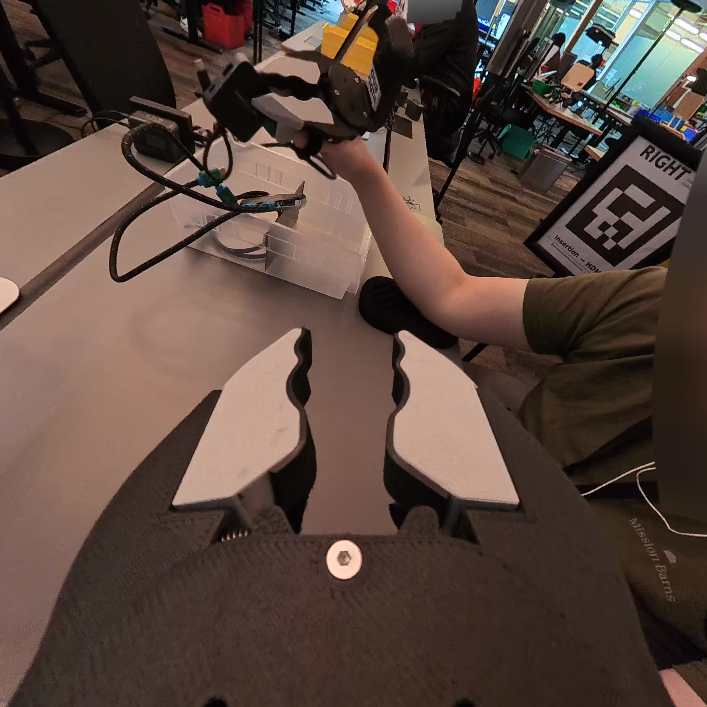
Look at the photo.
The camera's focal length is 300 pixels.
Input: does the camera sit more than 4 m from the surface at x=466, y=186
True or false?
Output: false
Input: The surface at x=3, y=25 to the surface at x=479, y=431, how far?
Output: 2.90 m
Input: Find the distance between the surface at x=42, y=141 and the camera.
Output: 1.50 m
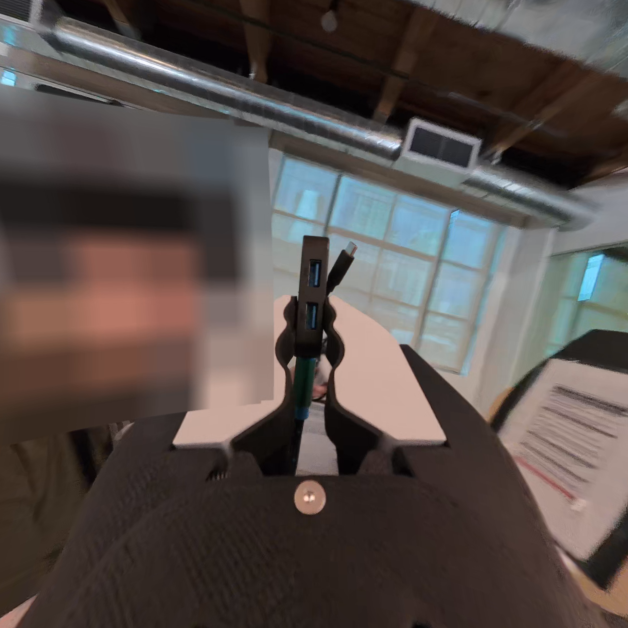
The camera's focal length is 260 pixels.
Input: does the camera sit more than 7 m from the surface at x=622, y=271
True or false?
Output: false
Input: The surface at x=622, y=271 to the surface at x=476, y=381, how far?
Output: 2.59 m
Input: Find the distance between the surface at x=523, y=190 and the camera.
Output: 2.60 m
